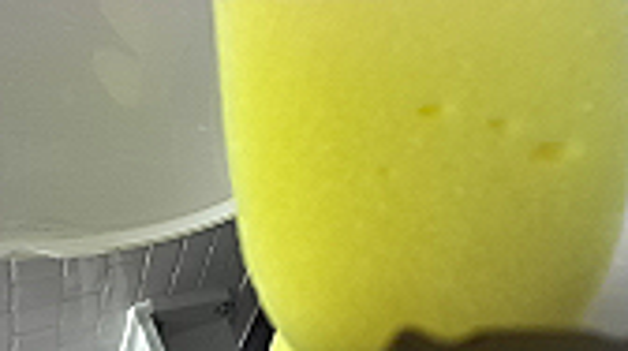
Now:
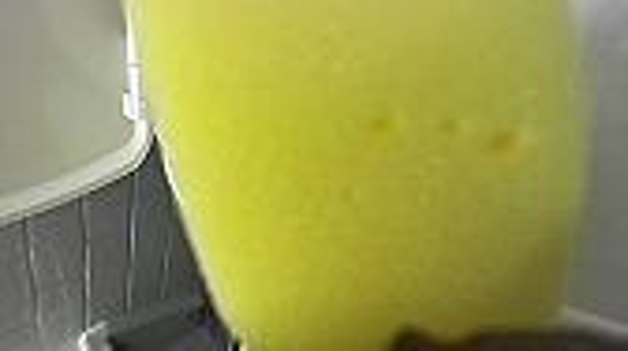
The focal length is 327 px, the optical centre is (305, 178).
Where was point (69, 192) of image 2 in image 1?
[194, 225]
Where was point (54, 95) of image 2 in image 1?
[197, 160]
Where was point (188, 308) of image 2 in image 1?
[216, 300]
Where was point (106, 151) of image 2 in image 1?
[220, 199]
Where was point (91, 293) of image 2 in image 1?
[146, 275]
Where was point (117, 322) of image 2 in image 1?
[159, 303]
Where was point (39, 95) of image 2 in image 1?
[189, 159]
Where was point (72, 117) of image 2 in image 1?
[205, 175]
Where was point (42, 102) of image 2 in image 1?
[190, 164]
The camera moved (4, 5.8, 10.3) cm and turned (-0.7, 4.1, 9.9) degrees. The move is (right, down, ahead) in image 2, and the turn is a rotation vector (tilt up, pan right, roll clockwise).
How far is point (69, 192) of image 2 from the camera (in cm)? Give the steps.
In image 1: (194, 225)
Lens distortion: small
Without the rotation = (194, 225) rotated by (0.7, -4.1, -9.9) degrees = (177, 243)
Disparity in x = 177 - 69 = 108 px
Pixels from centre = 177 - 305 = -128 px
Depth = (focal length · move right - pixels from centre · move ahead) / disparity = (327 · 4 - (-128) · 10.3) / 108 = (1308 - (-1318.4)) / 108 = 2626.4 / 108 = 24.3 cm
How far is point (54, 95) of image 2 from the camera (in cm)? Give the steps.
In image 1: (197, 160)
Lens distortion: small
Without the rotation = (197, 160) rotated by (0.7, -4.1, -9.9) degrees = (169, 177)
Disparity in x = 169 - 54 = 115 px
Pixels from centre = 169 - 305 = -136 px
Depth = (focal length · move right - pixels from centre · move ahead) / disparity = (327 · 4 - (-136) · 10.3) / 115 = (1308 - (-1400.8)) / 115 = 2708.8 / 115 = 23.6 cm
